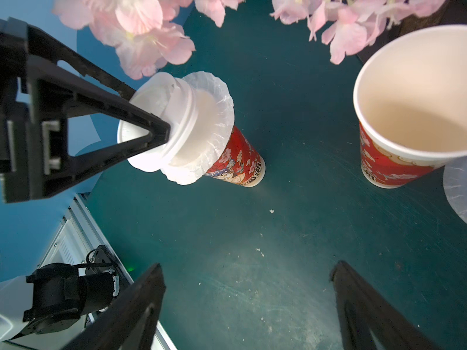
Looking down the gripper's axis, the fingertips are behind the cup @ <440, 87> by 9.5 centimeters.
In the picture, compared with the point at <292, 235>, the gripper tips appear lower.
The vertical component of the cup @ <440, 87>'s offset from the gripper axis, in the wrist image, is 7.3 centimeters up.
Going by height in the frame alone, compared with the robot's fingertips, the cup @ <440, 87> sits higher.
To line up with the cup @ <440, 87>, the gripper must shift right.
